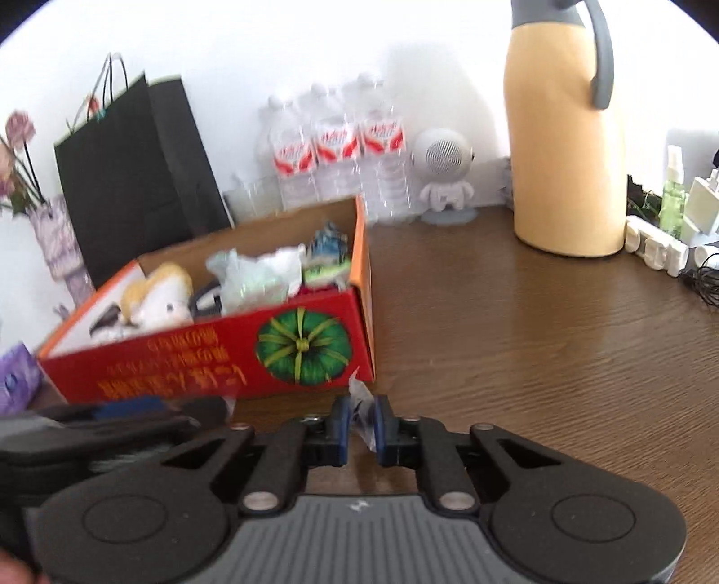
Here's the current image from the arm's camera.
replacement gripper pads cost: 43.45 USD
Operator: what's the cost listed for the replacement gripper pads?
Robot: The replacement gripper pads are listed at 43.45 USD.
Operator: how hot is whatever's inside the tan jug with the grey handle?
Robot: Can't tell the temperature of the contents from a photo.
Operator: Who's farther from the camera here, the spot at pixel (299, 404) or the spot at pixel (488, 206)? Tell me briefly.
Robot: The spot at pixel (488, 206), by depth.
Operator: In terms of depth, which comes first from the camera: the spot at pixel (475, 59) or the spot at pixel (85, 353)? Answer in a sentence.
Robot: The spot at pixel (85, 353) sits closer.
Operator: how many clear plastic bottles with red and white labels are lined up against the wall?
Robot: There are three of them.
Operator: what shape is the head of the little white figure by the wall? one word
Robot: Round
